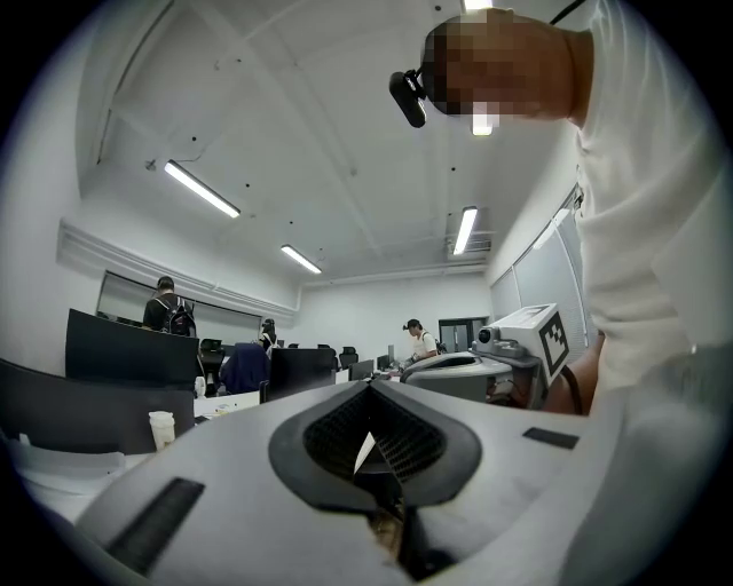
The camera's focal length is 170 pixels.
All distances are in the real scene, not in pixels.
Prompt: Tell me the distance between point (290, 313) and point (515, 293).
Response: 5.20 m

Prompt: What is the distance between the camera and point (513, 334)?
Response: 0.16 m

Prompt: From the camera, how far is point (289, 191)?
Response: 2.45 m

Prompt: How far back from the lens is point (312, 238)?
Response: 3.66 m

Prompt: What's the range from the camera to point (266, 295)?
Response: 3.85 m

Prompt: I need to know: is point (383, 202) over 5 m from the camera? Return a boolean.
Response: false

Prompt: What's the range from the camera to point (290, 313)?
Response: 4.65 m

